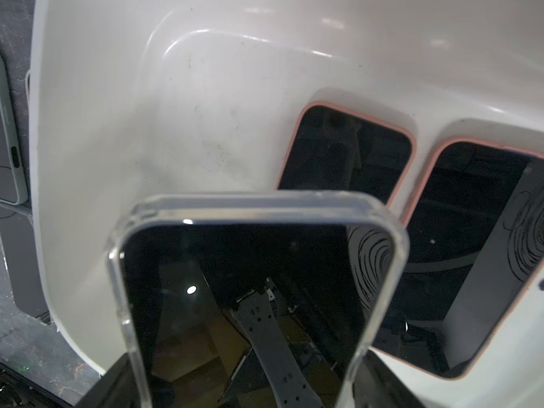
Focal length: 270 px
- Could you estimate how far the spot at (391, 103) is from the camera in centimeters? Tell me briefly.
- 17.4 centimetres or so.
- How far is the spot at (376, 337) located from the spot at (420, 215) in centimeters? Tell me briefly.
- I'd say 9.3 centimetres.
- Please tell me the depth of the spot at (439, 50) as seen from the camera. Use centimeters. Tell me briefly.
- It's roughly 15.7 centimetres from the lens.
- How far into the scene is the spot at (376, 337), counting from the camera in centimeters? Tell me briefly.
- 20.9 centimetres.
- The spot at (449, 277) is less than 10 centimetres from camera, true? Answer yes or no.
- no
